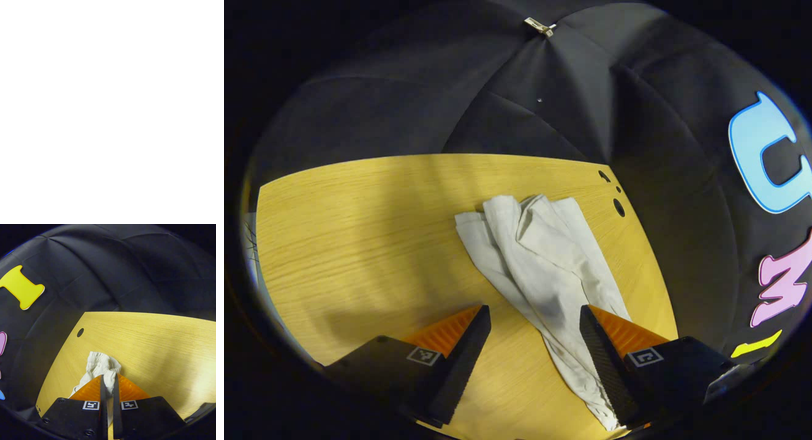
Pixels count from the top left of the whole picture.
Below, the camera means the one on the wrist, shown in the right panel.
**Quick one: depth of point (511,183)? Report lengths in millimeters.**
About 256 mm.

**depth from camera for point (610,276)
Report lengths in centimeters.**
About 29.2 cm.

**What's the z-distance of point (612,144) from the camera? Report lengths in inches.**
About 22.6 in from the camera.

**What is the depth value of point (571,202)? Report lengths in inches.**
The depth is 12.6 in.

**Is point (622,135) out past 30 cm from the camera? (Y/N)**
Y

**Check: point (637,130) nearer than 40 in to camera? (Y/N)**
Y

